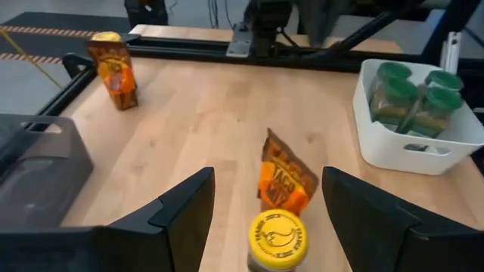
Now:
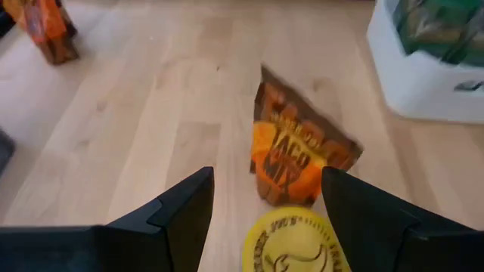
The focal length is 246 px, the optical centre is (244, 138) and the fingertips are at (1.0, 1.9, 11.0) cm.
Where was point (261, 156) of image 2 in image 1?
[264, 185]
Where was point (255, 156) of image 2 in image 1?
[261, 185]
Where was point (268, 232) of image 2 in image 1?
[264, 220]
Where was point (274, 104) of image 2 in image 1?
[274, 151]
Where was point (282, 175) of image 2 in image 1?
[278, 198]
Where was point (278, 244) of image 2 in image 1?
[269, 226]
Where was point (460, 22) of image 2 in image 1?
[407, 103]
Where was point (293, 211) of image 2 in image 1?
[279, 211]
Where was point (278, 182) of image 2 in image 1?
[275, 202]
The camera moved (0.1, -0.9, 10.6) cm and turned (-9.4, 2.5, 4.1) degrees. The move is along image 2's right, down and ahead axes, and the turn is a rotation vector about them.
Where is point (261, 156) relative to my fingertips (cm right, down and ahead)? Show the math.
Same point in image 1: (264, 185)
Lens distortion: small
Corrected for the turn = (264, 185) rotated by (9.4, -2.5, -4.1) degrees = (255, 143)
Shift in y = 143 - 156 = -13 px
Pixels from centre = 143 - 138 = 5 px
Depth = (focal length * move down - pixels from centre * move ahead) / shift = (246 * (-0.9) - 5 * 10.6) / (-13) = (-221.4 - 53) / (-13) = -274.4 / (-13) = 21.1 cm
Right of the camera = (x - centre x) * depth / focal length = (261 - 244) * 21.1 / 246 = 1.5 cm
Down from the camera = (y - centre y) * depth / focal length = (156 - 138) * 21.1 / 246 = 1.5 cm
From the fingertips = (right, down, depth) - fingertips = (1.5, 1.5, 21.1) - (1.0, 1.9, 11.0) = (0.5, -0.4, 10.1) cm
Between the fingers? no
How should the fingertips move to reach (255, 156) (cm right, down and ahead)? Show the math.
Same point in image 1: (261, 185)
Lens distortion: small
Corrected for the turn = (261, 185) rotated by (9.4, -2.5, -4.1) degrees = (252, 143)
Shift in y = 143 - 156 = -13 px
Pixels from centre = 143 - 138 = 5 px
Depth = (focal length * move down - pixels from centre * move ahead) / shift = (246 * (-0.9) - 5 * 10.6) / (-13) = (-221.4 - 53) / (-13) = -274.4 / (-13) = 21.1 cm
Right of the camera = (x - centre x) * depth / focal length = (255 - 244) * 21.1 / 246 = 0.9 cm
Down from the camera = (y - centre y) * depth / focal length = (156 - 138) * 21.1 / 246 = 1.5 cm
From the fingertips = (right, down, depth) - fingertips = (0.9, 1.5, 21.1) - (1.0, 1.9, 11.0) = (-0.1, -0.4, 10.1) cm
Between the fingers? no
